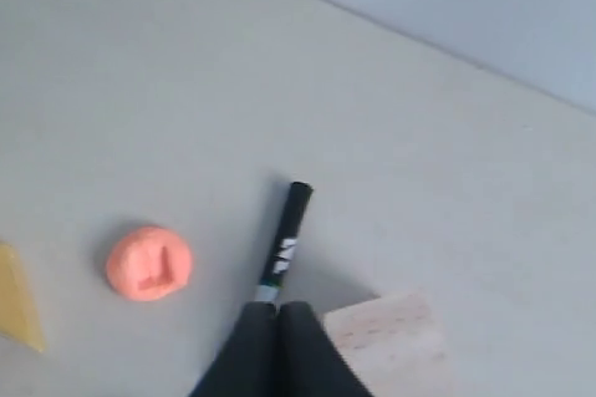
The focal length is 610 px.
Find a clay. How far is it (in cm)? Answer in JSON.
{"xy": [149, 264], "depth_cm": 40.0}
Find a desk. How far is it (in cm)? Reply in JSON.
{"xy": [64, 52], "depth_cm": 47.1}
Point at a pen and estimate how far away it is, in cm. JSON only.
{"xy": [289, 233], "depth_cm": 41.0}
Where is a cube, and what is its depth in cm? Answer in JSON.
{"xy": [388, 340], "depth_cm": 34.7}
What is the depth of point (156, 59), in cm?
47.2
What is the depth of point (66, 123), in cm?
44.9
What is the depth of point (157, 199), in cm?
43.1
